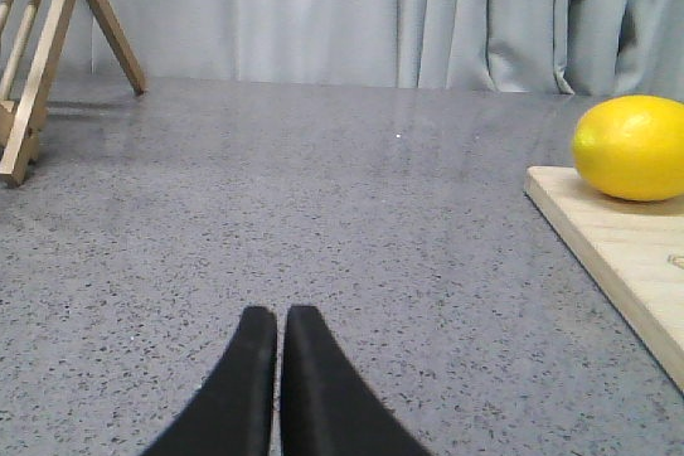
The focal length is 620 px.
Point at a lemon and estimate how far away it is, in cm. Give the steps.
Location: (630, 146)
Opposite edges: (627, 96), (627, 199)
Size in the image = 199 - 96 = 103 px
Real size ~ 6.1 cm
Depth = focal length * real size / size in the image = 620 * 6.1 / 103 = 36.7 cm
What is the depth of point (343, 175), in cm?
46.6
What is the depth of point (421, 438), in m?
0.217
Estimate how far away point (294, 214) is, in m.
0.397
